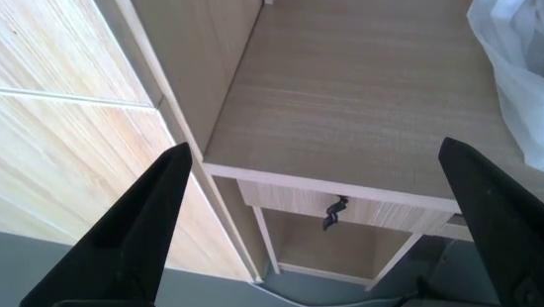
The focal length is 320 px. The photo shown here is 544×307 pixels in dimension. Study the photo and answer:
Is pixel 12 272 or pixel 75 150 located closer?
pixel 75 150

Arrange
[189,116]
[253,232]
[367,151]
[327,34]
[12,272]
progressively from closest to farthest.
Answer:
1. [189,116]
2. [367,151]
3. [327,34]
4. [253,232]
5. [12,272]

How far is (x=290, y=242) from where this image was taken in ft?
2.81

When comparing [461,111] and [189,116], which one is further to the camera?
[461,111]

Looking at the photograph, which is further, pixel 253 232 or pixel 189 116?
pixel 253 232

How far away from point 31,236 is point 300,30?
979 millimetres

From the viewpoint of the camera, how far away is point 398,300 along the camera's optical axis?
0.85m

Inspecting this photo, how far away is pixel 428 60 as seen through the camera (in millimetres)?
441

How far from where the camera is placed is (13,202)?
62.2 centimetres

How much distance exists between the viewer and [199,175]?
389 millimetres

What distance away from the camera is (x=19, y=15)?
0.730 ft

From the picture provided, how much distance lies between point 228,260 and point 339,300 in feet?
1.21

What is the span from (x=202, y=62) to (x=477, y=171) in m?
0.29

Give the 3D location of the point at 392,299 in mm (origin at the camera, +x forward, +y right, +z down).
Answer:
(857, 328, 398)

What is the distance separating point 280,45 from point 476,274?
2.773ft

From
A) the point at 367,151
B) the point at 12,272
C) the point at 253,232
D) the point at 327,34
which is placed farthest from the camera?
the point at 12,272

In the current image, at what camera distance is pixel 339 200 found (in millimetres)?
394

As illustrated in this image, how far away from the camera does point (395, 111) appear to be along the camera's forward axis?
0.40m

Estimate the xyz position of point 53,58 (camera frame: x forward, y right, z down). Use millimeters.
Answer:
(252, -165, -71)

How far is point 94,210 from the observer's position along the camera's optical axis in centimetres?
55.8

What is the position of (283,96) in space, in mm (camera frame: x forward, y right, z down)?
(422, 15, -73)

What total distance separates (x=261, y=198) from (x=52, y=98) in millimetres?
263

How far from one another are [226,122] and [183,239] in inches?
12.66
